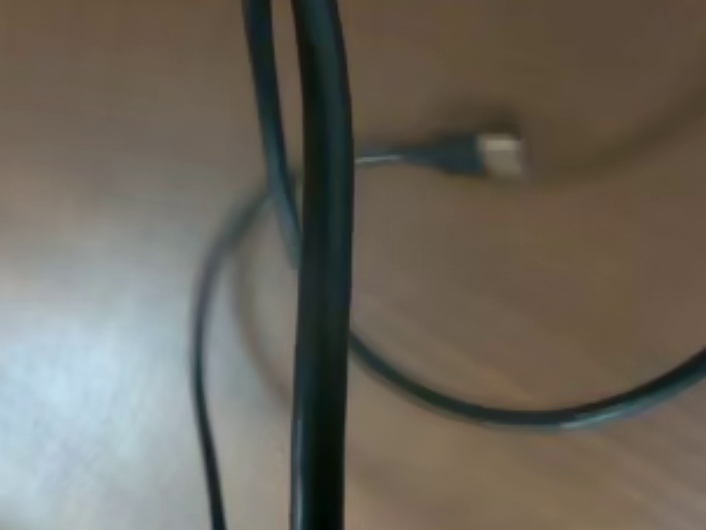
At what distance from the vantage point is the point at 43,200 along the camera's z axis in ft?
1.22

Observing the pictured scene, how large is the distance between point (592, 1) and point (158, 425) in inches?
9.72

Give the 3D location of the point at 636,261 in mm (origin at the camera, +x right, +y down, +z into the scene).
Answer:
(90, -1, 247)

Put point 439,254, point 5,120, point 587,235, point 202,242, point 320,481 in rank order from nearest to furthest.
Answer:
point 320,481, point 587,235, point 439,254, point 202,242, point 5,120

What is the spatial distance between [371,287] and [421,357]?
1.28 inches

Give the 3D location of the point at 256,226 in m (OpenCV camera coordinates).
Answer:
(-0.040, -0.016, 0.313)

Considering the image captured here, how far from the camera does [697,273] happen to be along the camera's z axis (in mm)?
239

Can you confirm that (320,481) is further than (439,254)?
No

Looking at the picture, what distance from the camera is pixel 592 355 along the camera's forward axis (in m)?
0.25

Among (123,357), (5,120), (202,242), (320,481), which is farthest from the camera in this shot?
(5,120)

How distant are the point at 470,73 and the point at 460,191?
4.0 cm

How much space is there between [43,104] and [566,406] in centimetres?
27.7

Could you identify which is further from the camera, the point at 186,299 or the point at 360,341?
the point at 186,299

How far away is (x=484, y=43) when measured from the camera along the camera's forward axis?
26.7 cm

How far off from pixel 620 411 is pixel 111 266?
0.23 meters

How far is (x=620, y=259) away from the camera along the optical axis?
0.25 meters

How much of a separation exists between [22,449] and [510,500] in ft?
0.85

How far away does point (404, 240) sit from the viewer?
283mm

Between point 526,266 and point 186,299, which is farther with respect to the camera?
point 186,299

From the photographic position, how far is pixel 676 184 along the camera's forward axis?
0.789 ft

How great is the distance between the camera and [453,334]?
0.905ft

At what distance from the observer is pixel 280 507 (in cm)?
31.5

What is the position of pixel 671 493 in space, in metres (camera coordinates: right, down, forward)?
(0.102, 0.074, 0.244)
